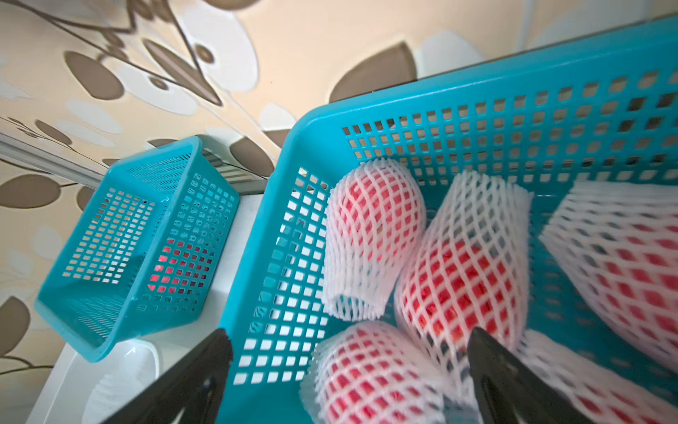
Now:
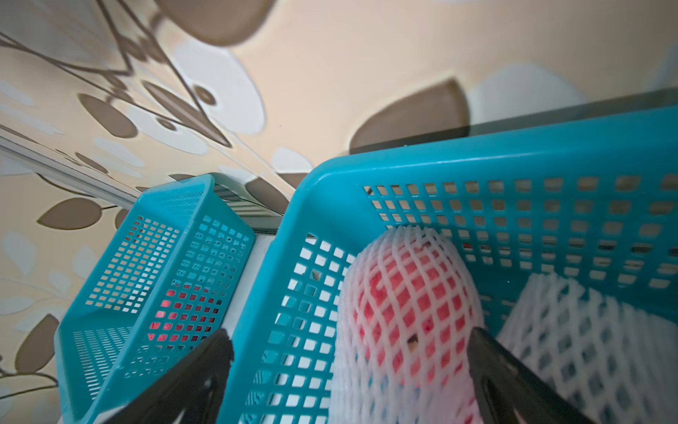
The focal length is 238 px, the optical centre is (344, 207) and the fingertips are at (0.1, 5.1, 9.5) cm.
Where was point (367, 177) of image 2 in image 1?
[346, 119]
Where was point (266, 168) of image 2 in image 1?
[253, 126]
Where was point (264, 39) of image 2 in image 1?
[265, 5]
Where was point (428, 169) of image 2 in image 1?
[394, 105]
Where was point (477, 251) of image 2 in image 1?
[427, 176]
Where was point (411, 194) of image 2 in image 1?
[378, 130]
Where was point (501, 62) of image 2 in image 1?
[433, 30]
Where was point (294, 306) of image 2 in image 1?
[285, 245]
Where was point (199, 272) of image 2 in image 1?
[190, 232]
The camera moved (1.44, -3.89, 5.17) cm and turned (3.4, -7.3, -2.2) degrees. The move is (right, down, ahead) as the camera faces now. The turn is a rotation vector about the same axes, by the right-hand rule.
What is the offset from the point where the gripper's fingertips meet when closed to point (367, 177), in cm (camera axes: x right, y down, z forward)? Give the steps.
Same point in image 1: (346, 119)
Lens distortion: small, but non-square pixels can throw off triangulation
Depth by eye: about 14.8 cm
Right of the camera: about 1.5 cm
Down from the camera: about -1.7 cm
From the fingertips = (right, down, depth) - fingertips = (1.5, -1.7, 14.8) - (0.1, 5.1, 9.5) = (1.4, -6.8, 5.3) cm
Is that point where the fingertips would close? no
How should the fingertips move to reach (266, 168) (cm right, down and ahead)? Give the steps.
Same point in image 1: (253, 126)
Lens distortion: small, but non-square pixels can throw off triangulation
Depth by eye: about 25.4 cm
Right of the camera: about -8.3 cm
Down from the camera: about -4.0 cm
From the fingertips = (right, down, depth) - fingertips = (-8.3, -4.0, 25.4) - (0.1, 5.1, 9.5) = (-8.4, -9.1, 15.9) cm
Is that point where the fingertips would close? no
